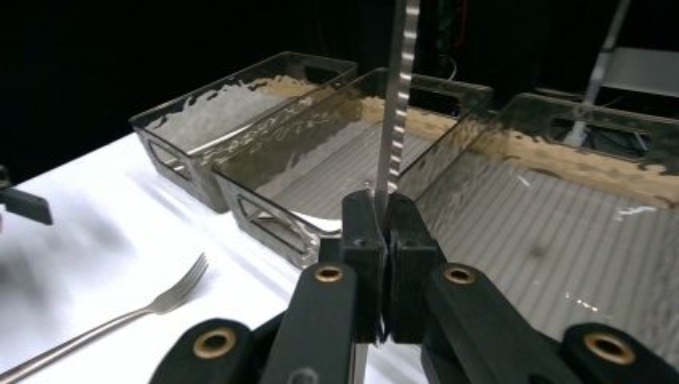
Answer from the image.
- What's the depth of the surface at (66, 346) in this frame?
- Estimated at 27.5 centimeters.
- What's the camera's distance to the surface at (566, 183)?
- Its depth is about 34.6 centimeters.
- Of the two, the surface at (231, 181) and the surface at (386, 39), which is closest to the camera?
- It looks like the surface at (231, 181) is nearer.
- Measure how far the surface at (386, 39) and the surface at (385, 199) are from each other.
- It's about 147.0 centimeters.
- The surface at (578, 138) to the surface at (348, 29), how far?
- Roughly 112.8 centimeters in a straight line.
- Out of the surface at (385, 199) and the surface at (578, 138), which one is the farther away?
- The surface at (578, 138) is further away.
